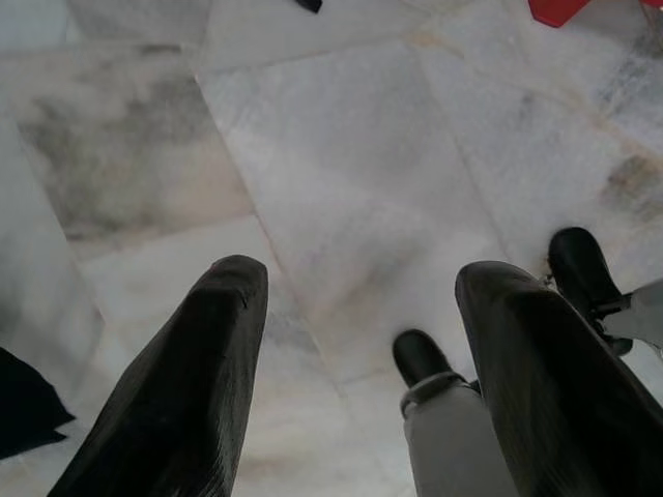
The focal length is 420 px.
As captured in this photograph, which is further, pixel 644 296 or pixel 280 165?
pixel 280 165

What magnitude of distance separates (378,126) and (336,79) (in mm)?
98

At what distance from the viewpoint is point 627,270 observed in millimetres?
620

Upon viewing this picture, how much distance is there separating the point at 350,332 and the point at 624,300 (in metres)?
0.364

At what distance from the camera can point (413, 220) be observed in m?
0.636

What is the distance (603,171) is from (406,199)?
0.290 meters

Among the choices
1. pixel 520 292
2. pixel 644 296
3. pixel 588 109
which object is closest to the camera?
pixel 520 292

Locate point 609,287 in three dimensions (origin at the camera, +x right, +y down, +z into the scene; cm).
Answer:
(37.6, 5.5, 58.2)

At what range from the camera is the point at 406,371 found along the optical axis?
606mm

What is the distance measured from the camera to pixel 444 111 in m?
0.631

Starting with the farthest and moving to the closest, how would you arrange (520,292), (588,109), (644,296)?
(588,109) > (644,296) > (520,292)

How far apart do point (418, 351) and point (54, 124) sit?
2.222 ft

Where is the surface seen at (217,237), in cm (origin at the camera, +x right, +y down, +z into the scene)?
(-18.7, -1.6, 66.2)

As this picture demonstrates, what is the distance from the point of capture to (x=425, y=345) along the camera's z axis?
61.4 cm

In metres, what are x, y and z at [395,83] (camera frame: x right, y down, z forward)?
(0.088, -0.247, 0.635)

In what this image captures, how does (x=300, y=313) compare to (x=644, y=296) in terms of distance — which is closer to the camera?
(x=644, y=296)

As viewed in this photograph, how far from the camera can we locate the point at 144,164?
0.670 meters

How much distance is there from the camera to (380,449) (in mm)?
648

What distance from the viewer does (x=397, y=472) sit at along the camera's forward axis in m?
0.647

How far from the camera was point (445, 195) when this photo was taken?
0.633 meters

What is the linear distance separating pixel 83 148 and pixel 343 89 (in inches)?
16.88

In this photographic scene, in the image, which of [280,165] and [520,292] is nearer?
[520,292]

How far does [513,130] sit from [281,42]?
1.229 ft
